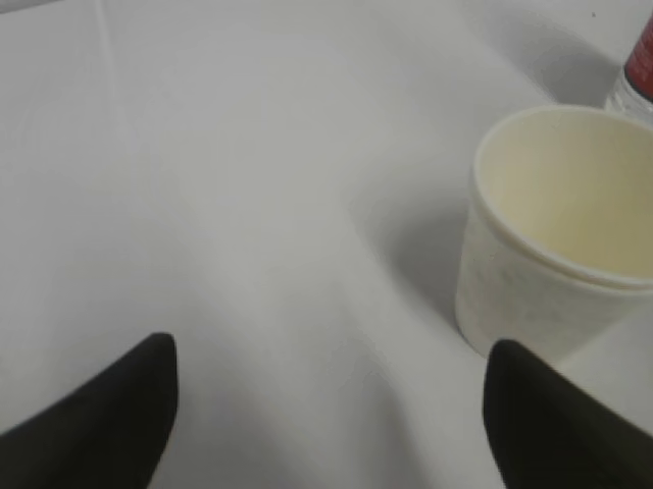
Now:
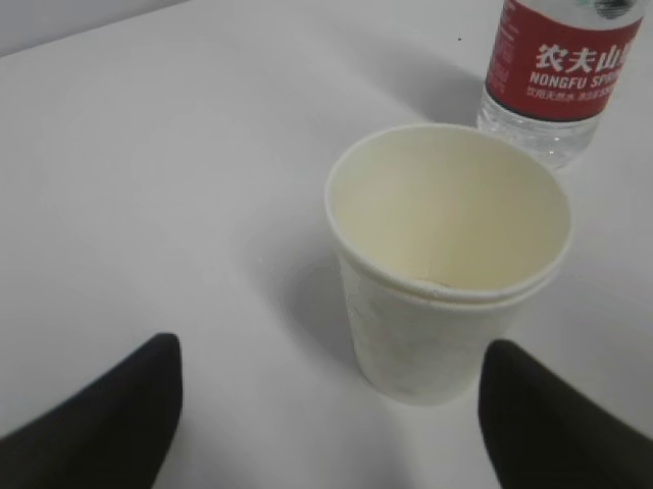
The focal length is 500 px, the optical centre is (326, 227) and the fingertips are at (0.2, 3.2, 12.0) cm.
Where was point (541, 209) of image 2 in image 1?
out of view
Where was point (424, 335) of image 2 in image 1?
[546, 306]
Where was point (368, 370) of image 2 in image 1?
[466, 324]
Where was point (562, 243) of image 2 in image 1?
out of view
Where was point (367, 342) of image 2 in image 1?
[476, 301]
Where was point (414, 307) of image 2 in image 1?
[552, 281]
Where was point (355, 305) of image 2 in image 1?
[480, 268]
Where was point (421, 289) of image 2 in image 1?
[567, 267]
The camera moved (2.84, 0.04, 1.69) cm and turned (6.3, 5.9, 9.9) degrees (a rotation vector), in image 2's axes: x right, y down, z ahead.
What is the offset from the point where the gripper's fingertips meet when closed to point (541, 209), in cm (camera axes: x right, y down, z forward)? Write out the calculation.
Match in image 1: out of view, so can't triangulate
Estimated depth ~ 15.5 cm
Right of the camera = (x - centre x) * depth / focal length = (541 - 326) * 15.5 / 500 = 6.7 cm
Down from the camera = (y - centre y) * depth / focal length = (209 - 227) * 15.5 / 500 = -0.6 cm
From the fingertips = (right, down, depth) - fingertips = (6.7, -0.6, 15.5) - (0.2, 3.2, 12.0) = (6.5, -3.8, 3.5) cm
Between the fingers? no
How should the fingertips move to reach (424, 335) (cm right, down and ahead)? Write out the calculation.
Match in image 1: (546, 306)
Lens distortion: small
With the camera's turn undone = (546, 306) rotated by (-6.3, -5.9, -9.9) degrees = (505, 325)
Parallax in x = 505 - 424 = 81 px
Pixels from centre = 505 - 326 = 179 px
Depth = (focal length * move right - pixels from centre * move ahead) / parallax = (500 * 2.84 - 179 * 1.69) / 81 = (1420 - 302.51) / 81 = 1117.49 / 81 = 13.8 cm
Right of the camera = (x - centre x) * depth / focal length = (424 - 326) * 13.8 / 500 = 2.7 cm
Down from the camera = (y - centre y) * depth / focal length = (335 - 227) * 13.8 / 500 = 3.0 cm
From the fingertips = (right, down, depth) - fingertips = (2.7, 3.0, 13.8) - (0.2, 3.2, 12.0) = (2.5, -0.2, 1.8) cm
Between the fingers? no
